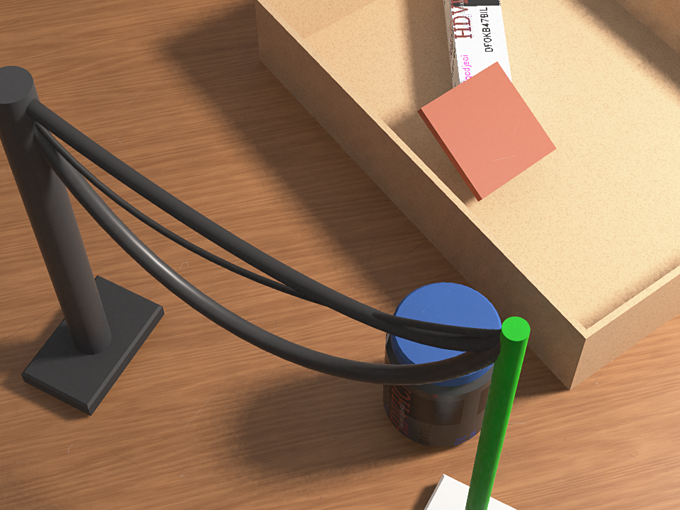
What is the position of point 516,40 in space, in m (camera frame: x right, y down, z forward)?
(0.154, -0.187, 1.103)

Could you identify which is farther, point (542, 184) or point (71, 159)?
point (542, 184)

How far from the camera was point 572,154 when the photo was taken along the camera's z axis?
1.033m

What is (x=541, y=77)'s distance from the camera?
3.542 feet

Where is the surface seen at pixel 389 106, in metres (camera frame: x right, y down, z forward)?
(0.042, -0.125, 1.062)

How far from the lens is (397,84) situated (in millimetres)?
1076

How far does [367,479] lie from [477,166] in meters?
0.257

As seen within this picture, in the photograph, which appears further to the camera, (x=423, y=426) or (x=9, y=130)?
(x=423, y=426)

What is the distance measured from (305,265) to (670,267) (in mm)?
281

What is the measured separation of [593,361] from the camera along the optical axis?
0.902 m

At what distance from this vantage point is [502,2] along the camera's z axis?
1129mm

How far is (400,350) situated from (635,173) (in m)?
0.314

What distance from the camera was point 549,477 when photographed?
0.879 metres

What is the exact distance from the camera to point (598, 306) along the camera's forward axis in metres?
0.952

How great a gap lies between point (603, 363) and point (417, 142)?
0.245 meters

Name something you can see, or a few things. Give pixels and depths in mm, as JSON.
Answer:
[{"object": "jar", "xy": [446, 401], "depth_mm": 827}]

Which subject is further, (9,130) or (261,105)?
(261,105)

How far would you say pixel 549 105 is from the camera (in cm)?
106.2
